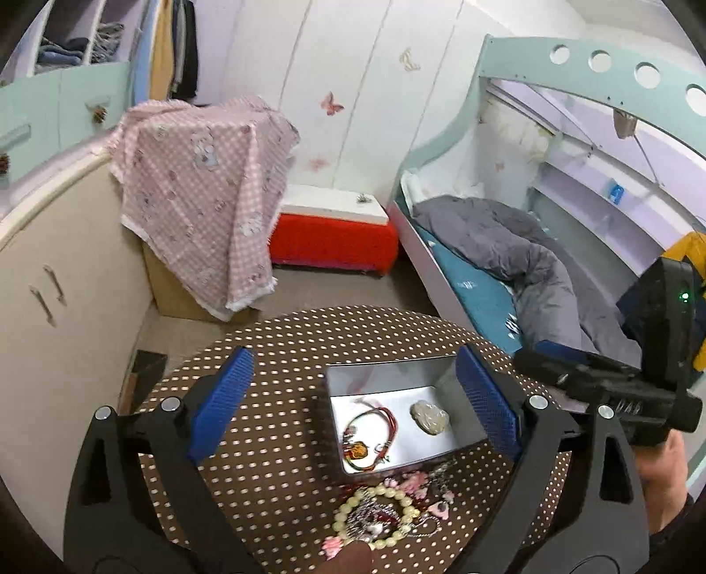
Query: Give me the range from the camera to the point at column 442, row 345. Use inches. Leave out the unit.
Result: 13.7
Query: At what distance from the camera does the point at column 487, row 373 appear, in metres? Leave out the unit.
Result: 0.092
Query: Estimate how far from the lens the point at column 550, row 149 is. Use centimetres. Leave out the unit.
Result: 153.6
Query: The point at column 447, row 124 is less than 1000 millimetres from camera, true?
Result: No
